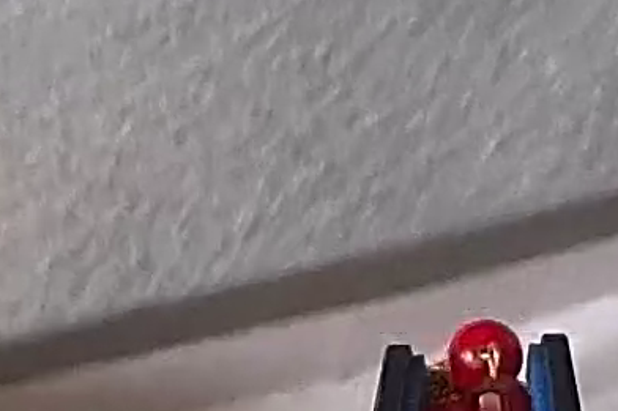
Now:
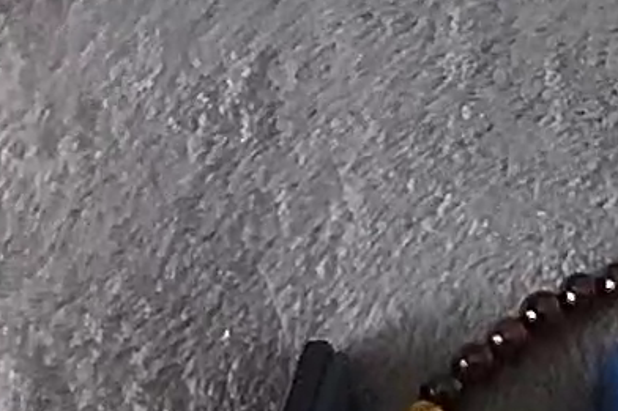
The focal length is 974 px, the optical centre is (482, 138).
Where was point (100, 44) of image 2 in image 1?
out of view
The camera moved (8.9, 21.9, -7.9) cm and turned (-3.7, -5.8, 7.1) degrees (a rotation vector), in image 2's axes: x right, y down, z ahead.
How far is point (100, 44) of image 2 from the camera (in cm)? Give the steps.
In image 1: out of view, so can't triangulate
Depth by eye ≈ 14.7 cm
